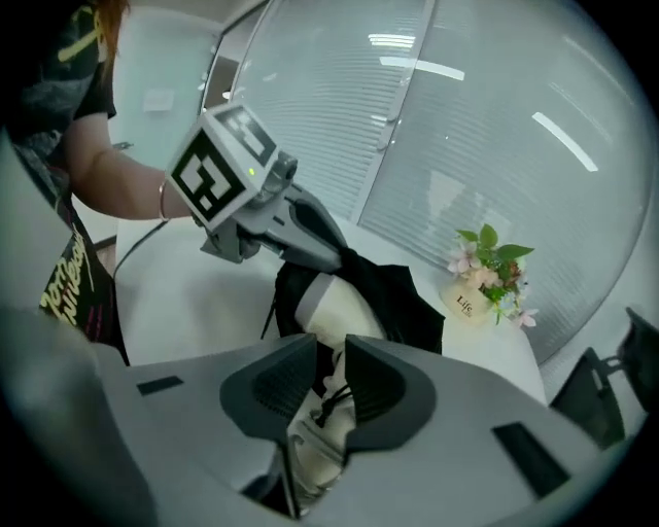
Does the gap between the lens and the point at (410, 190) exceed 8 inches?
Yes.
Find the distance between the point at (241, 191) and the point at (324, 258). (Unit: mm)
My estimate is 97 millimeters.
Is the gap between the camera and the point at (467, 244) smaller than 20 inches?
Yes.
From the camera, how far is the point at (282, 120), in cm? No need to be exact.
Around 55 centimeters.
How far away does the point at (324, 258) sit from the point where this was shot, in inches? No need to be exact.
6 inches, roughly.
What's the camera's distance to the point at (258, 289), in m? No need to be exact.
Its depth is about 0.21 meters.
